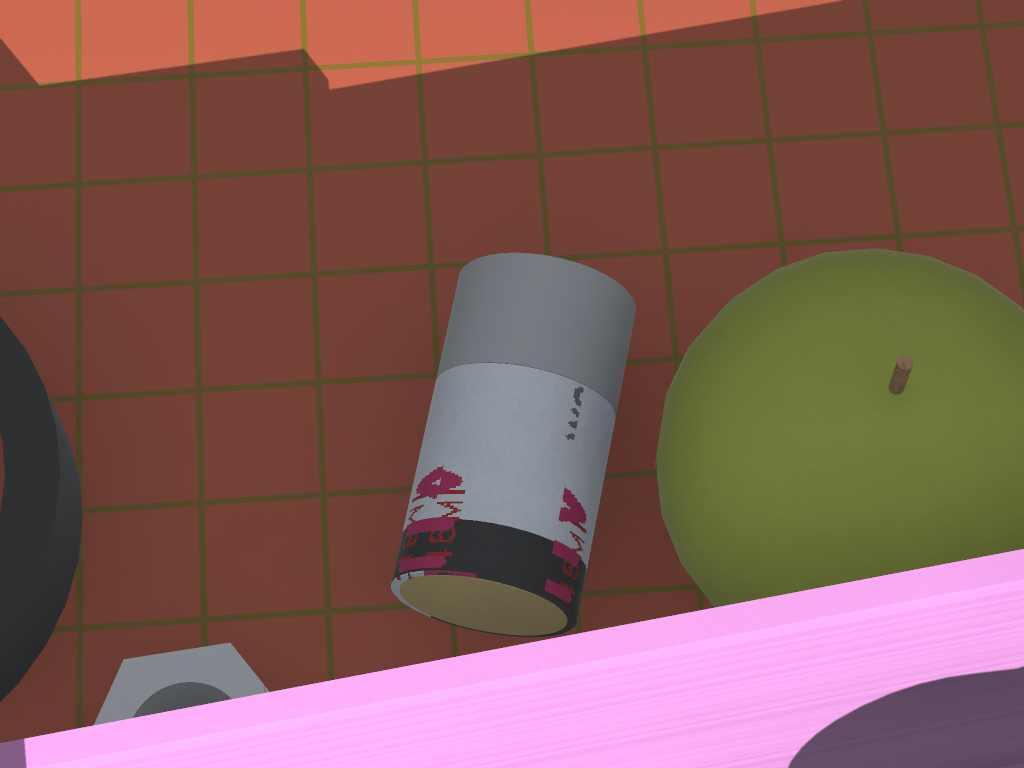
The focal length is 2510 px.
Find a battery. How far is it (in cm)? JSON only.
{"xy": [516, 446], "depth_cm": 42.9}
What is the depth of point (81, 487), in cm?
46.2
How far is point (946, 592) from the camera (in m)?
0.328
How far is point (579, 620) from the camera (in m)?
0.452
